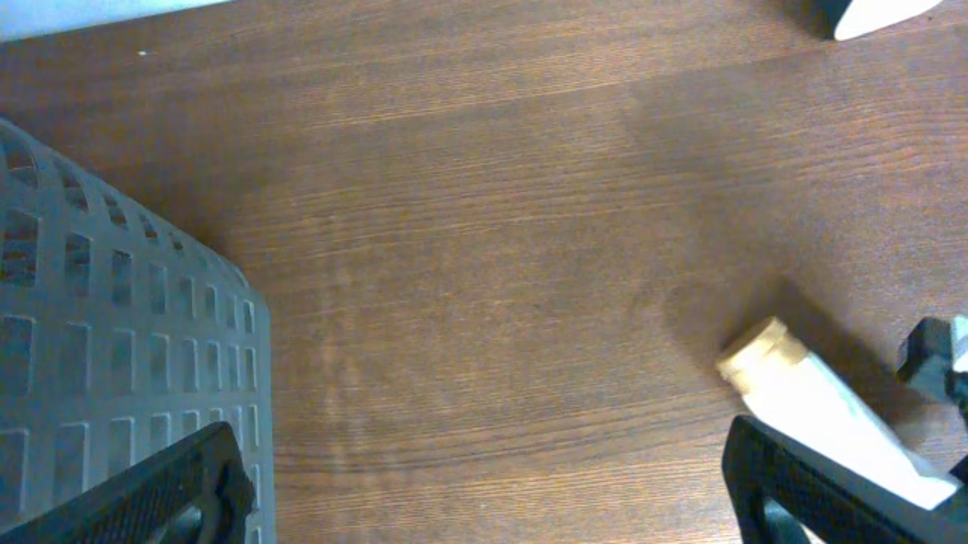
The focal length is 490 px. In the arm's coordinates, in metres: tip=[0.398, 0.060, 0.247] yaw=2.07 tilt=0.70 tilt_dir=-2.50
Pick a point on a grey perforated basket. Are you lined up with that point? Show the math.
Grey perforated basket: at (136, 315)
Spot straight below the gripper: (527, 407)
Error right in the picture ≈ -0.167 m
Error up in the picture ≈ 0.042 m
Picture right, in the arm's axes = (cos(yaw), sin(yaw)) = (cos(2.07), sin(2.07)) = (-0.479, 0.878)
Picture up, in the arm's axes = (-sin(yaw), cos(yaw)) = (-0.878, -0.479)
Move = error right × picture right + error up × picture up = -0.167 × (-0.479, 0.878) + 0.042 × (-0.878, -0.479) = (0.043, -0.167) m
Goal = tip + move = (0.398, 0.060) + (0.043, -0.167) = (0.441, -0.107) m
Distance to move = √(0.043² + (-0.167)²) = 0.172 m
Lined up (within 0.02 m)? 0.172 ≥ 0.02, so no
